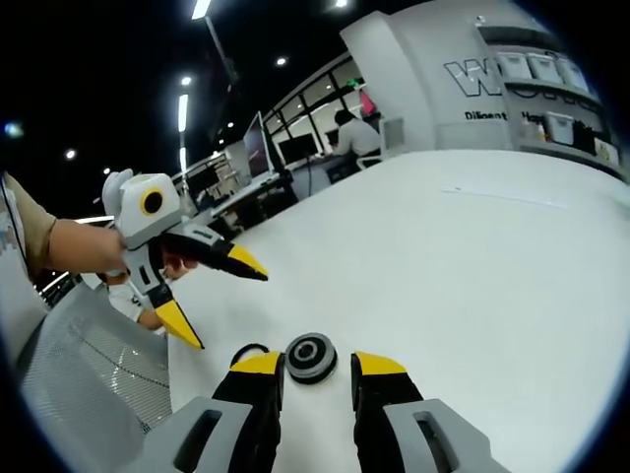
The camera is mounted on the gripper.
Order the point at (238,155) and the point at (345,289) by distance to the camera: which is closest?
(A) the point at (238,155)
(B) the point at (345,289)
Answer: B
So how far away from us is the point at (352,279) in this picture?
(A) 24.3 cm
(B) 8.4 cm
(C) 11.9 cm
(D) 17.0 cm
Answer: A
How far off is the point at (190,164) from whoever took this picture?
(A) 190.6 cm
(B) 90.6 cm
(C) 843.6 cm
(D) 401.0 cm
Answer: D
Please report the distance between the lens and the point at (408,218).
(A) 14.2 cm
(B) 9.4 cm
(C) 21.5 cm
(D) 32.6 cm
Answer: D
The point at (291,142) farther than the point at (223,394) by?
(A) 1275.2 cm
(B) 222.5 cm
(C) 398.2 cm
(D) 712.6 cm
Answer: B
